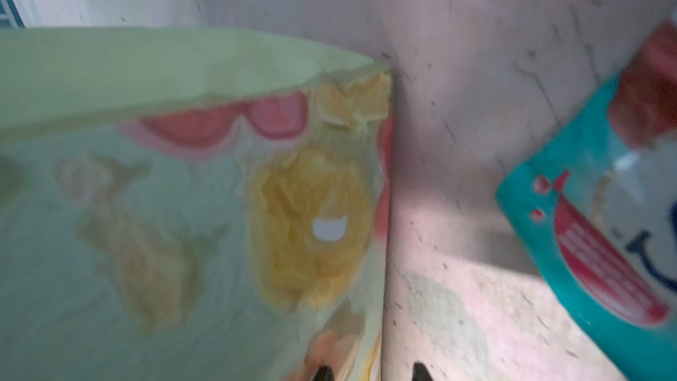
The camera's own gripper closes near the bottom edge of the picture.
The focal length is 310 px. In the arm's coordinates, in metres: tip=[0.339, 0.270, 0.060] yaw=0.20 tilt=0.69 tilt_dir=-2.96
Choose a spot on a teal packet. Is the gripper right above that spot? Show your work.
Teal packet: pixel (653, 209)
Going straight down, the gripper lands at: (433, 298)
Offset right in the image ≈ 0.049 m
Offset up in the image ≈ 0.060 m
Image right, in the arm's axes = (cos(yaw), sin(yaw)) = (cos(0.20), sin(0.20)) = (0.980, 0.199)
Image up, in the arm's axes = (-sin(yaw), cos(yaw)) = (-0.199, 0.980)
Move = offset right * image right + offset up * image up = 0.049 * (0.980, 0.199) + 0.060 * (-0.199, 0.980) = (0.036, 0.069) m
Goal = tip + move = (0.339, 0.270) + (0.036, 0.069) = (0.375, 0.339) m
Length of the move = sqrt(0.036^2 + 0.069^2) = 0.078 m
Lined up (within 0.02 m)? 0.078 >= 0.02, so no
